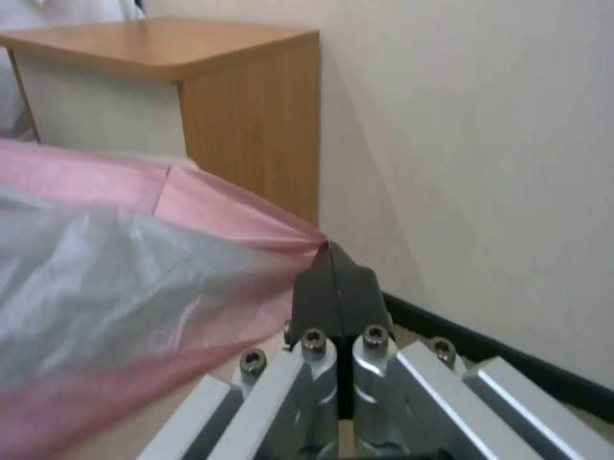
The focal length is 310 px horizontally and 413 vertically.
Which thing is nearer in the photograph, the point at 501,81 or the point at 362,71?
the point at 501,81

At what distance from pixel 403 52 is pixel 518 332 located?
44.6 centimetres

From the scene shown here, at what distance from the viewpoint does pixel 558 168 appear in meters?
0.468

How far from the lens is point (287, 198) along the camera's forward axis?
0.576 meters

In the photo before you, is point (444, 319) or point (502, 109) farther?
point (444, 319)

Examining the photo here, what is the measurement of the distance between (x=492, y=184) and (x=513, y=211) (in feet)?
0.160

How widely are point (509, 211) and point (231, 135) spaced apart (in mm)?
459

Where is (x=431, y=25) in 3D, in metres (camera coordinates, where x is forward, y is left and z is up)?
(0.483, -0.192, 0.242)

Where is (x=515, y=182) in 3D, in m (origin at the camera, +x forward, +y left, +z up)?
(0.502, -0.337, 0.061)

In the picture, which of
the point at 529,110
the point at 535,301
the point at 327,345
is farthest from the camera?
the point at 535,301

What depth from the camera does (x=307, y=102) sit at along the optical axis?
0.572 meters

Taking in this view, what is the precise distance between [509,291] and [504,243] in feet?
0.251

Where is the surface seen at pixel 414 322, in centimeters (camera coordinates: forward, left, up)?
(68.1, -23.2, -14.9)

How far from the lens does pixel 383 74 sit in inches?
21.34

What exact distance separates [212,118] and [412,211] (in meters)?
0.399

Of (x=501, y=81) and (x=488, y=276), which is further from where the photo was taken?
(x=488, y=276)

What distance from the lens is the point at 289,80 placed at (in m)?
0.506

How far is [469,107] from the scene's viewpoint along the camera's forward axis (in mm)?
497

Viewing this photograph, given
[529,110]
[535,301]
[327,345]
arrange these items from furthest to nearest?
1. [535,301]
2. [529,110]
3. [327,345]

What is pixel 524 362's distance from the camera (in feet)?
1.939

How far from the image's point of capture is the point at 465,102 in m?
0.496

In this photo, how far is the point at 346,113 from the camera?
59.8 cm

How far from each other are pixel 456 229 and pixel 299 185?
30.1cm
